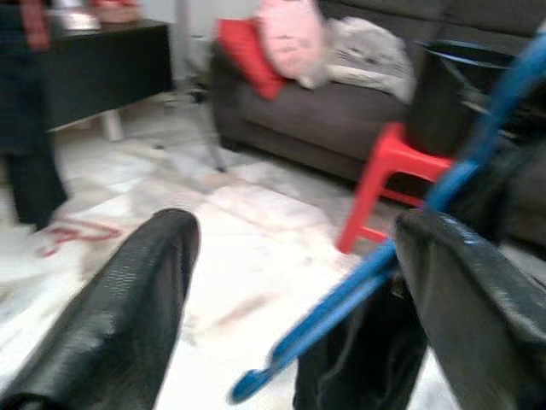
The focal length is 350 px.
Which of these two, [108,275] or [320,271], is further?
[320,271]

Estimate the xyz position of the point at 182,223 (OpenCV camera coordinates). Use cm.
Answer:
(-2.3, 0.4, 8.5)

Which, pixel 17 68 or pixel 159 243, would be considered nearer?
pixel 159 243

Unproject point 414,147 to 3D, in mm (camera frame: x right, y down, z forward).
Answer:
(427, -185, 1057)

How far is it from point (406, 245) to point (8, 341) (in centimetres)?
106.3

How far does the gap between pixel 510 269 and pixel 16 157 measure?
107.0 cm

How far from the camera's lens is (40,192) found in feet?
3.085

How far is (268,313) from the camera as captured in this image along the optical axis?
990 mm

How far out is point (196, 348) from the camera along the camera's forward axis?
0.887m

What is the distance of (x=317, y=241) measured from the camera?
1257 millimetres

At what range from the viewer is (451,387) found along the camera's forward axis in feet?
0.245

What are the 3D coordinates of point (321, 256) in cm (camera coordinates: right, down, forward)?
(15.8, 17.2, 119.6)

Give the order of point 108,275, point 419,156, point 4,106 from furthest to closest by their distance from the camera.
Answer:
1. point 419,156
2. point 4,106
3. point 108,275

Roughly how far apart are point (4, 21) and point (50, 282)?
672mm

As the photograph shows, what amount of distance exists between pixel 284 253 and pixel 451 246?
111.9 cm

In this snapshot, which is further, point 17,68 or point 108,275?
point 17,68

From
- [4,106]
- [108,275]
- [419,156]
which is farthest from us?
[419,156]

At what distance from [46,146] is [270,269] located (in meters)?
0.731

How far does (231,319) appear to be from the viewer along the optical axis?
96.1 centimetres

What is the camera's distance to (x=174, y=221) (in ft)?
0.274

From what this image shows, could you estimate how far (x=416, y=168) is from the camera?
1.031 meters

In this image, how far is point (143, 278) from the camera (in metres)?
0.063

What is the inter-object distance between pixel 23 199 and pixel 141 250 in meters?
1.077
